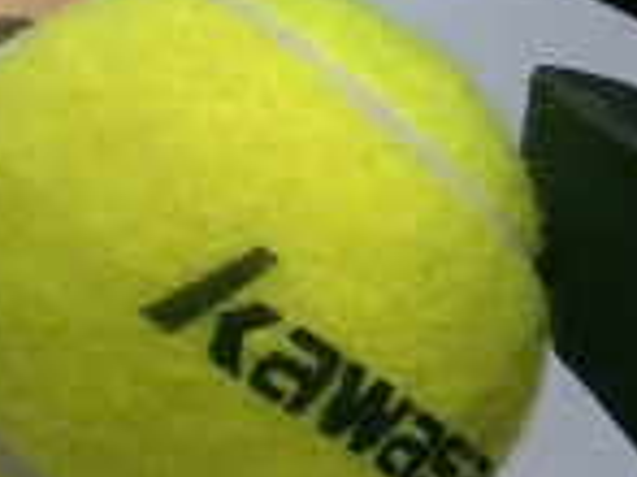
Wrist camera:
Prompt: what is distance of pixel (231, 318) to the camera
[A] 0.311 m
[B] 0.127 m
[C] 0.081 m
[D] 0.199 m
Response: C

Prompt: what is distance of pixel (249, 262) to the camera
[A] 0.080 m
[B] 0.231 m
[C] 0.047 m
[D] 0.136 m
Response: A

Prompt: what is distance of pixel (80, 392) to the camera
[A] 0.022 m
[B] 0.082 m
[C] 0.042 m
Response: B

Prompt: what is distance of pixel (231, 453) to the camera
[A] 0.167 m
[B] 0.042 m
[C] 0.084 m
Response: C

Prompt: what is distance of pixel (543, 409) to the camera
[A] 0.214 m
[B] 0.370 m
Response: B

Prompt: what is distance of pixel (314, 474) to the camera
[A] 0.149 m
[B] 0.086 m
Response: B

